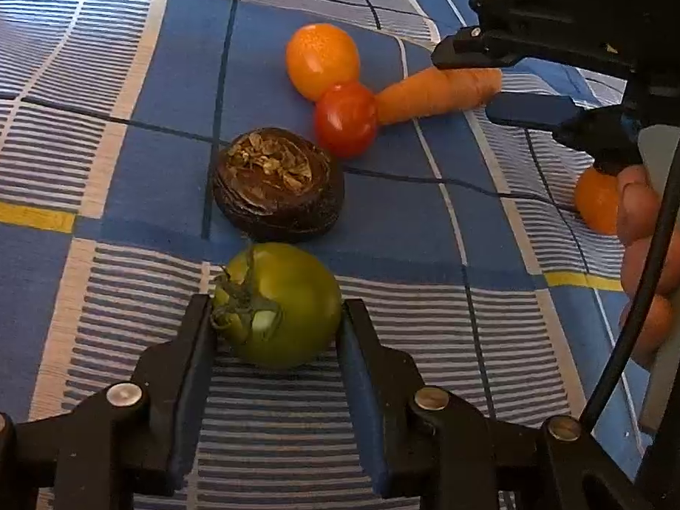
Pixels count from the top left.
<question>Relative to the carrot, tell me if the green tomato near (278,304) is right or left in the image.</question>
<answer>left</answer>
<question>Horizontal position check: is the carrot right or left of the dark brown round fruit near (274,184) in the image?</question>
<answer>right</answer>
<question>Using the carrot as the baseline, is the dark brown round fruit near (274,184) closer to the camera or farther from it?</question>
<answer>closer</answer>
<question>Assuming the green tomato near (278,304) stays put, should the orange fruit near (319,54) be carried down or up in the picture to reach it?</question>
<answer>down</answer>
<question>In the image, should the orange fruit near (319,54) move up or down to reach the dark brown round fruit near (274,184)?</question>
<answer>down</answer>
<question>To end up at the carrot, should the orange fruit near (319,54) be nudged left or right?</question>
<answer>right</answer>
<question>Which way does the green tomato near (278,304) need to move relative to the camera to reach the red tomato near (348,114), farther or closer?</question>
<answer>farther</answer>
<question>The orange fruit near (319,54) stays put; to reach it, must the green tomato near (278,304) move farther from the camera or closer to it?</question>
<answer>farther</answer>
